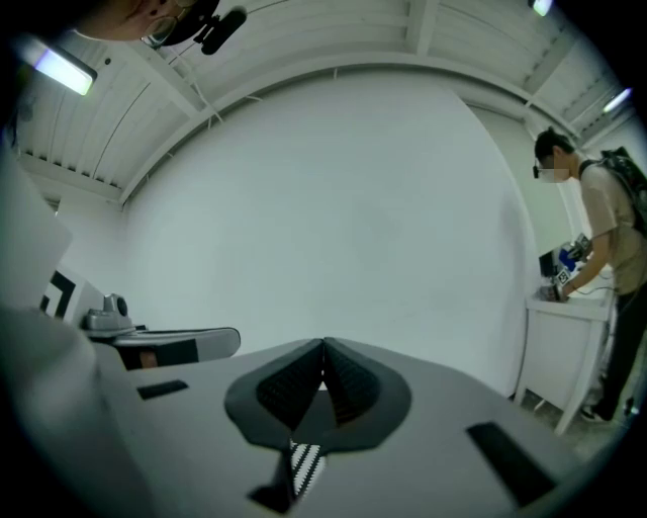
Which is further off, the point at x=418, y=218 or the point at x=209, y=249?
Answer:
the point at x=209, y=249
Which is further off, the point at x=413, y=253 or the point at x=282, y=121?
Answer:
the point at x=282, y=121
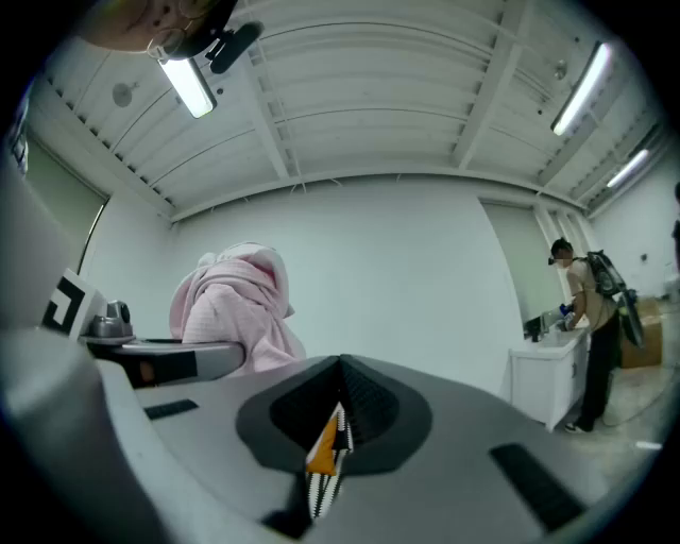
Which is further off, the point at x=302, y=290 or the point at x=298, y=183?
Answer:
the point at x=298, y=183
